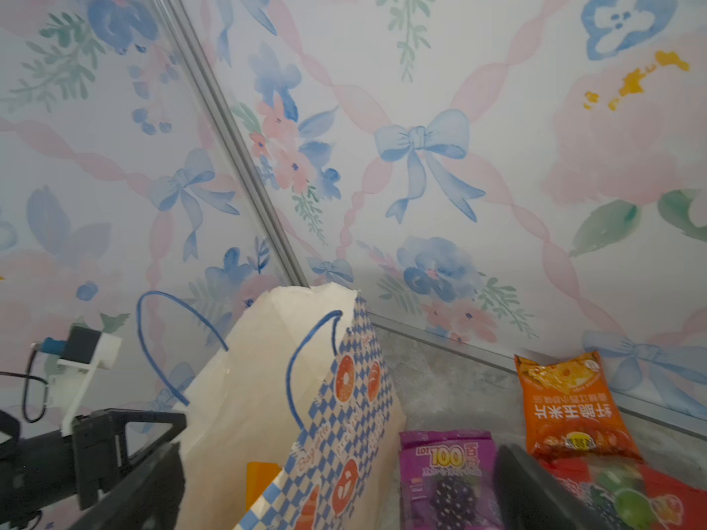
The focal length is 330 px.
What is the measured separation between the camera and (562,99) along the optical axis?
14.21 inches

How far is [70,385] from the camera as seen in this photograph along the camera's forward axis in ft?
0.991

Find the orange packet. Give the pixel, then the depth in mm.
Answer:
[570,407], 471 mm

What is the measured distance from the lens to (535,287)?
0.509 meters

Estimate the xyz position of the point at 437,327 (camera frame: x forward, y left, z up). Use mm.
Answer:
(693, -172, -121)

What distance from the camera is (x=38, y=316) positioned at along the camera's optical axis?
48.6 centimetres

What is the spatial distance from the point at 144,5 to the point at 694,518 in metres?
0.975

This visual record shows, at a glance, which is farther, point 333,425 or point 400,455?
point 400,455

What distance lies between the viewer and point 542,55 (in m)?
0.349

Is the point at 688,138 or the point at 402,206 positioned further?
the point at 402,206

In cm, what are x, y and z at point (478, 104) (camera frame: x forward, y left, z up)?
(40.9, -14.9, 17.9)

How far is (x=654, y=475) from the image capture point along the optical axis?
15.03 inches

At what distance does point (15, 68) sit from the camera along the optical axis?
0.440 metres

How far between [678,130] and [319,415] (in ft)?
1.390

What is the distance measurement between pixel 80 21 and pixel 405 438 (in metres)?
0.749

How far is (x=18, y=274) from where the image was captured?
0.462 m

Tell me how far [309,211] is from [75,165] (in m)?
0.397

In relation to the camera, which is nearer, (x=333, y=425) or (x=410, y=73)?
(x=333, y=425)
